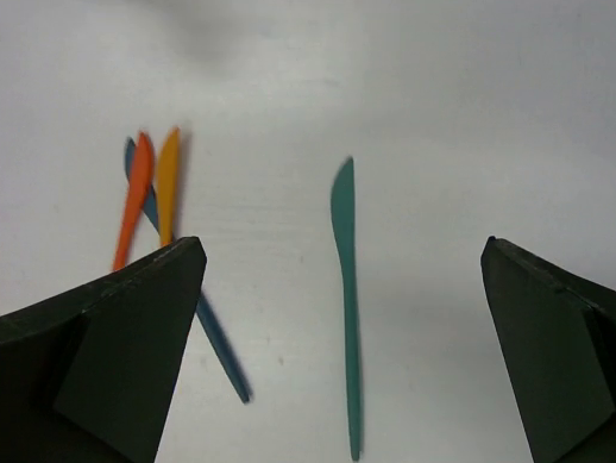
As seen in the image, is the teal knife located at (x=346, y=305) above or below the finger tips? below
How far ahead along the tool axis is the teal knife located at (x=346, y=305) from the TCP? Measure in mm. 51 mm
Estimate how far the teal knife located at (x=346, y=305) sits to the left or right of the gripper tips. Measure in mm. 4 mm right
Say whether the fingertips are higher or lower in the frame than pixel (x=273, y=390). higher
